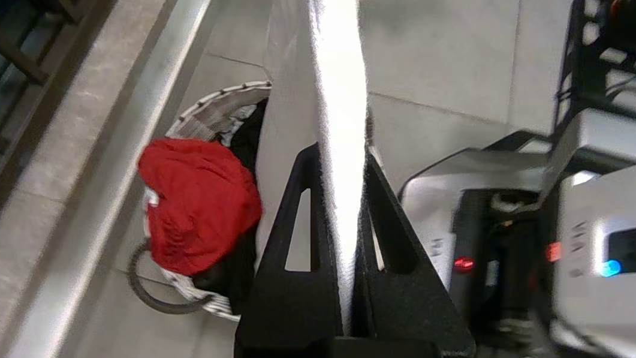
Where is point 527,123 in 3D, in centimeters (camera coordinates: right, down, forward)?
(52.9, -14.0, 100.6)

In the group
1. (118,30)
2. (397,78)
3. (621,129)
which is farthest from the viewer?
(397,78)

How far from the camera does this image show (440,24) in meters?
1.082

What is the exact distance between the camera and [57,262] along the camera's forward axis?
0.650 meters

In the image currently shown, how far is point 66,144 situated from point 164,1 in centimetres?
34.6

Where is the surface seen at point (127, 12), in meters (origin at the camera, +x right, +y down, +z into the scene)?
(-0.380, -0.332, 0.747)

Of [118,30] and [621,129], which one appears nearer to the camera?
[621,129]

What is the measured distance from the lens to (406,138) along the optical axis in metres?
0.964

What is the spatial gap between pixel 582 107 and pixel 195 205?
1.722 ft

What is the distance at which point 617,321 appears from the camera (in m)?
0.353

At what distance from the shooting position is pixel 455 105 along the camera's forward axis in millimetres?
1005

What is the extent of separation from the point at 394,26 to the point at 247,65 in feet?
1.365

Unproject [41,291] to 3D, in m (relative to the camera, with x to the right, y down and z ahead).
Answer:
(-0.466, 0.190, 0.628)

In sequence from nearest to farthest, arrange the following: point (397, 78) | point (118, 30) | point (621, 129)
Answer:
point (621, 129)
point (118, 30)
point (397, 78)

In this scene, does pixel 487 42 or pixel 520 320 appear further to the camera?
pixel 487 42

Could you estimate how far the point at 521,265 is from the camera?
0.635 m

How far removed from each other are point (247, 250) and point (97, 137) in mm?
350

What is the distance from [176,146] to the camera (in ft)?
1.828

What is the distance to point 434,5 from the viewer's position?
110.1 centimetres

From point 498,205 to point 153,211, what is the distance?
0.567 m

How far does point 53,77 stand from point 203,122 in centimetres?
27.4

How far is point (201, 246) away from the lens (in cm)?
55.1

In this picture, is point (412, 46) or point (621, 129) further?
point (412, 46)
